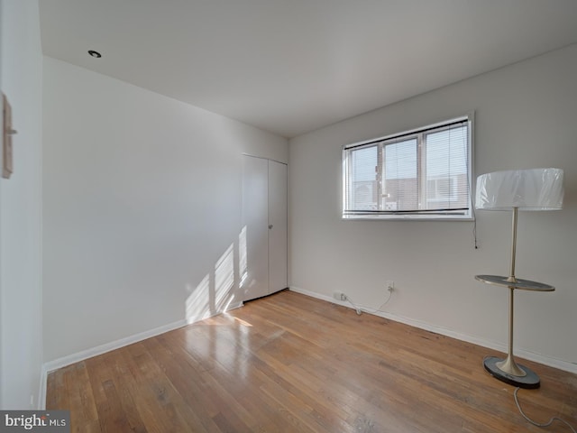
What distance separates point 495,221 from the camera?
2.21 m

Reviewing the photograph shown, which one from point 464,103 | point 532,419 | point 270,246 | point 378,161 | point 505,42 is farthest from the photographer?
point 270,246

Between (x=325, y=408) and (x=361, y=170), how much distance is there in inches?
105

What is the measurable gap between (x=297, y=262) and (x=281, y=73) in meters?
2.80

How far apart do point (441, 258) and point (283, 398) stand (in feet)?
6.76

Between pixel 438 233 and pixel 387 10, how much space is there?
6.79 feet

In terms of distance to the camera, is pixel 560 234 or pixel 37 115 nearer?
pixel 37 115

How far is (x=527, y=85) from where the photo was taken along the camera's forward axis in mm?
2066

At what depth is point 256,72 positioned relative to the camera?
2.25 metres

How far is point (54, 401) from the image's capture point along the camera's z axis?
1612 mm

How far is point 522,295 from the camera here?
6.84 feet

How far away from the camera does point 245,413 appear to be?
153cm

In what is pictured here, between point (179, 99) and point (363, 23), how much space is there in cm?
206

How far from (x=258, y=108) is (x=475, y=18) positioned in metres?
2.17

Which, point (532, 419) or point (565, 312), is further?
point (565, 312)

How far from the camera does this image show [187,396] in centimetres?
167

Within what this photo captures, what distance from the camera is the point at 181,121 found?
2.74 m

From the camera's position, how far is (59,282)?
6.48ft

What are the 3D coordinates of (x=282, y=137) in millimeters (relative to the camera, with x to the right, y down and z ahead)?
(-101, -1366, 4062)

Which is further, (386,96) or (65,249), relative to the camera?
(386,96)

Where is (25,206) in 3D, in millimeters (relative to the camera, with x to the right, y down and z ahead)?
(-1166, -46, 1041)

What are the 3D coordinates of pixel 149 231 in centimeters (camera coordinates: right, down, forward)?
(-148, 16, 249)

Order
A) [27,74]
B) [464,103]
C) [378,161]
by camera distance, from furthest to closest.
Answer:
[378,161]
[464,103]
[27,74]
